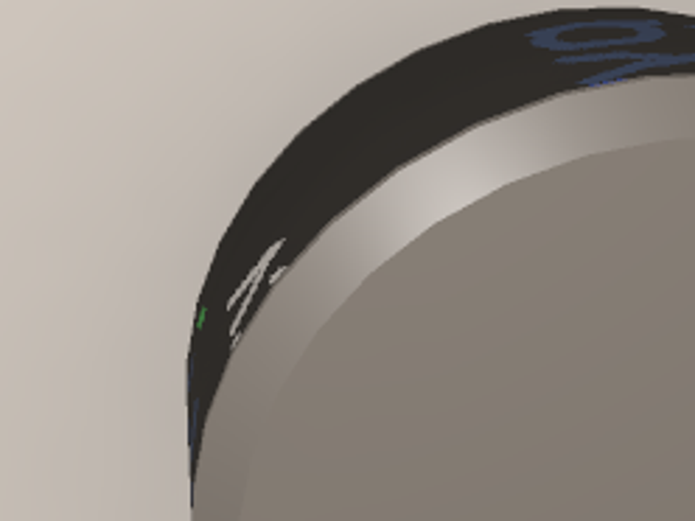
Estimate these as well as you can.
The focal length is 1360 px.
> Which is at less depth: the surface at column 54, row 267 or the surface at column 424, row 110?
The surface at column 424, row 110
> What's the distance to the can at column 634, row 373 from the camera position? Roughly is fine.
About 5 inches
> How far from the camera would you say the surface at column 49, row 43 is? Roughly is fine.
About 5 inches
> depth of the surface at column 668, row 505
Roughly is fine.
About 5 inches
